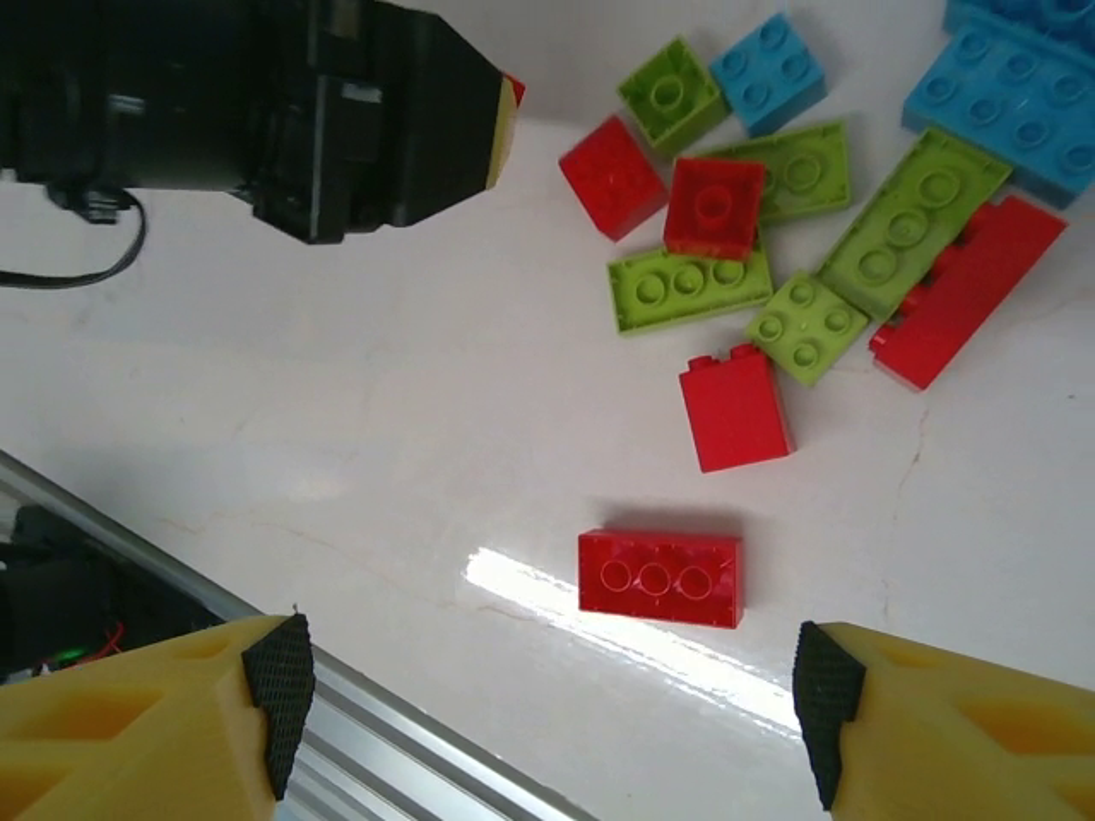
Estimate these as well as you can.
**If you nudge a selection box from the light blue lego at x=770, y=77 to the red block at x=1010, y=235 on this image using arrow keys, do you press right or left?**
Right

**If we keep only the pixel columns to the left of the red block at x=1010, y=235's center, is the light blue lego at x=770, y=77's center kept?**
Yes

